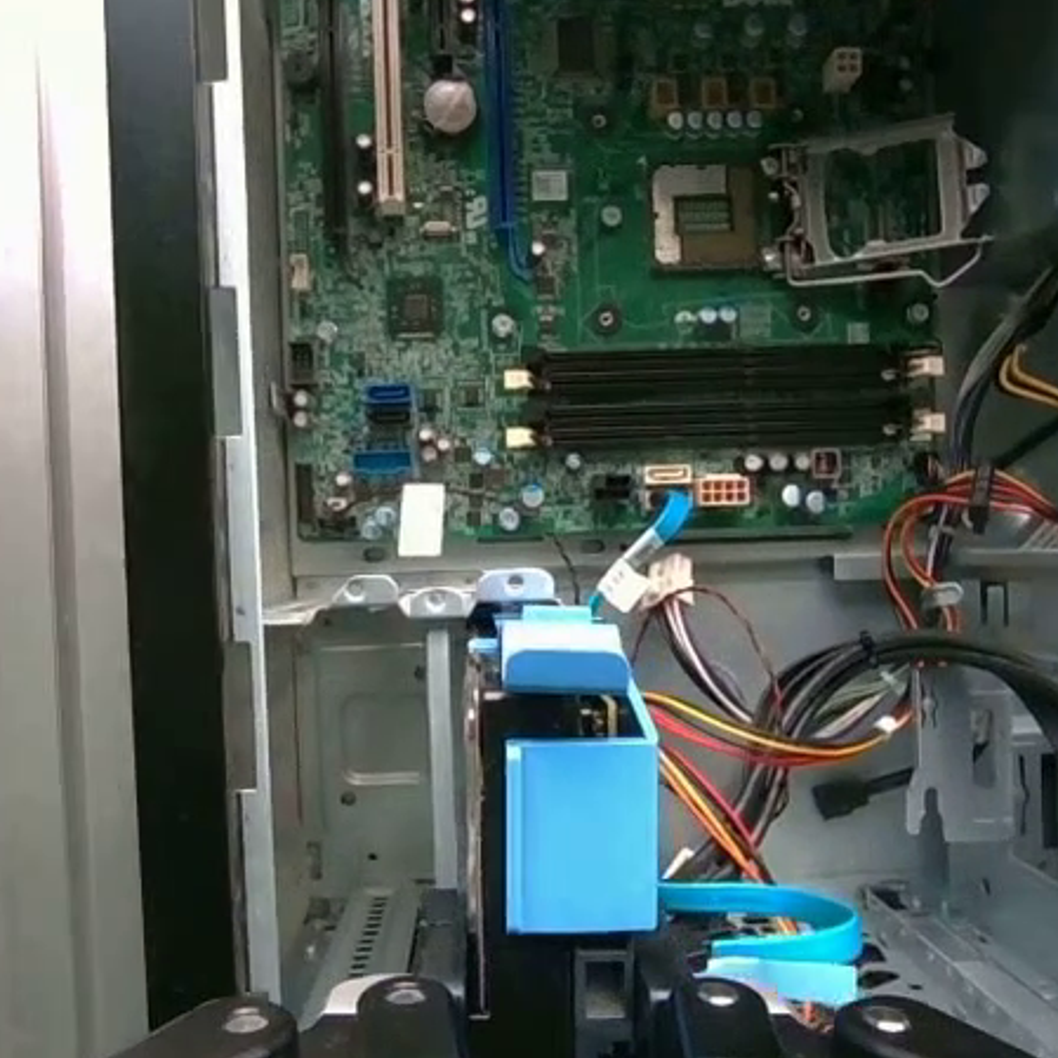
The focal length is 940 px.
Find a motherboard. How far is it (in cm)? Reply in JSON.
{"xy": [618, 241], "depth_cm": 34.7}
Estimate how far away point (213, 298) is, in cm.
19.6
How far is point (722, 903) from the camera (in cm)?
25.4
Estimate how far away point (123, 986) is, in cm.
36.8
